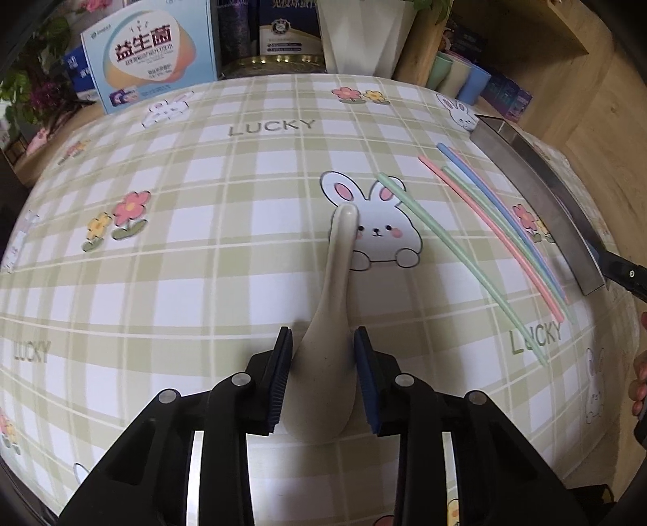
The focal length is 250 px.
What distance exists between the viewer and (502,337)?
0.487ft

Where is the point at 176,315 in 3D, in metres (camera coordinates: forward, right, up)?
(0.135, -0.091, -0.029)

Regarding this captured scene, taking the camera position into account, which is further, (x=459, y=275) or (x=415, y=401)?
(x=459, y=275)

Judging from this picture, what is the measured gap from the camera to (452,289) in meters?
0.16

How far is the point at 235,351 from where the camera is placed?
0.430 ft

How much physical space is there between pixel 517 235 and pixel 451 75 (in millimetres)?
387

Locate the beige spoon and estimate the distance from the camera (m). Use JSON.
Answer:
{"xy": [328, 344], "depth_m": 0.123}

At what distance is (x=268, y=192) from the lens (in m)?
0.18

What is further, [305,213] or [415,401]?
[305,213]

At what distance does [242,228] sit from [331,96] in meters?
0.24

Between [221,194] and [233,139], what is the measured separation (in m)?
0.08

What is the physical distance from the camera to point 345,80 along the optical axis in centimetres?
30.3

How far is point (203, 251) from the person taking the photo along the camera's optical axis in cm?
15.7

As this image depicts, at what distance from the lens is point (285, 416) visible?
0.11 meters

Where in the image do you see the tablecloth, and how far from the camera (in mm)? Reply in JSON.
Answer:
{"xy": [202, 243], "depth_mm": 160}

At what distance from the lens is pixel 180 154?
0.20 metres

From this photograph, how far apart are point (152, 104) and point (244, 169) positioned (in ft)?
0.90

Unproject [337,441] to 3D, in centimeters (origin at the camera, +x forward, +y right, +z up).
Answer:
(11.3, 0.9, -9.4)

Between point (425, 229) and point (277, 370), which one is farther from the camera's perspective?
point (425, 229)
